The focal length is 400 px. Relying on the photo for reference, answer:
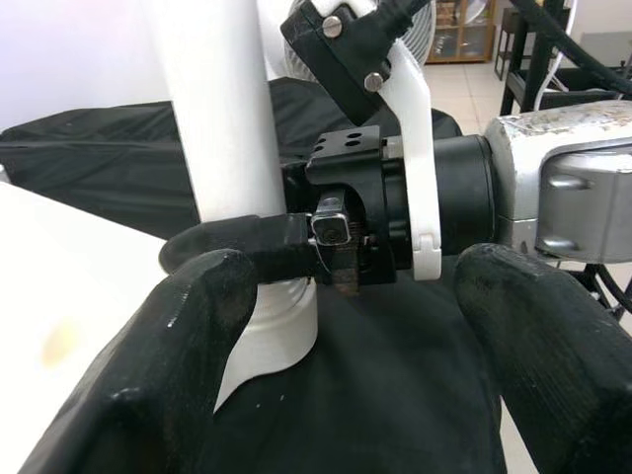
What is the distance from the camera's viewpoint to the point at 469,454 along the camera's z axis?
0.552 ft

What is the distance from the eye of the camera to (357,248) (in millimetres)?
137

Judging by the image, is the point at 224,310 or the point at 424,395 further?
the point at 424,395

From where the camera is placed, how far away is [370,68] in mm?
121

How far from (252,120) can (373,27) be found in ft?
0.19

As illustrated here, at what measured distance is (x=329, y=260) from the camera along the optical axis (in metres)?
0.13

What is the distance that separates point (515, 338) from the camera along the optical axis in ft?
0.24

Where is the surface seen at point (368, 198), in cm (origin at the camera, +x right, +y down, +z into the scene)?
(1.7, -1.2, 13.6)

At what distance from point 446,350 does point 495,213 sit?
0.10 m

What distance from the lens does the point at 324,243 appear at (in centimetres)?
12.8

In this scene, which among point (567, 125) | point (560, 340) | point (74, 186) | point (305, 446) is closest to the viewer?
point (560, 340)

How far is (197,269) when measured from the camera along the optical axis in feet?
0.27

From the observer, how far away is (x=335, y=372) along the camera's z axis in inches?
8.26

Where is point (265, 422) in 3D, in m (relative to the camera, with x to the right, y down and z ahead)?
(-0.026, 0.090, 0.193)

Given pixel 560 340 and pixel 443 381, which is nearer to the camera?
pixel 560 340

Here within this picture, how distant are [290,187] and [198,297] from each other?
11.2 centimetres

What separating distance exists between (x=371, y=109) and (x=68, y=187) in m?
0.42

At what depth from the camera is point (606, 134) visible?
120mm

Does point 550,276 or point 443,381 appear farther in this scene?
point 443,381

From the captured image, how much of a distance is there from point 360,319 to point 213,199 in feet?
0.40

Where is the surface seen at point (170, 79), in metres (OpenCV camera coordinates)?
(-0.055, -0.057, 0.147)

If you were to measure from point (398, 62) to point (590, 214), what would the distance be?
75 millimetres

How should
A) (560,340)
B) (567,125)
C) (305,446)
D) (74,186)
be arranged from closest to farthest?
(560,340) < (567,125) < (305,446) < (74,186)
